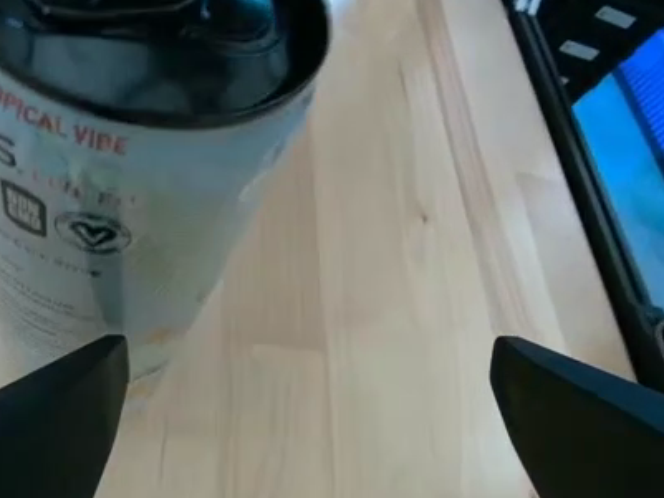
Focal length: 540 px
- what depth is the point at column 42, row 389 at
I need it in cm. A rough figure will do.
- The camera is 7 cm from the point at column 42, row 389.
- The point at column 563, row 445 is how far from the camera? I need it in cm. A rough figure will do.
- Estimated at 9 cm.
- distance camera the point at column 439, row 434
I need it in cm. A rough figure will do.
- Looks like 24 cm.
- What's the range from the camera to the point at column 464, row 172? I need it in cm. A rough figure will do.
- Looks like 34 cm.
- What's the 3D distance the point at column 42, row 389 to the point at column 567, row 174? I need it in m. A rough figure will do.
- Looks like 0.38 m.
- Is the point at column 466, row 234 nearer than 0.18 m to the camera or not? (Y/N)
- N
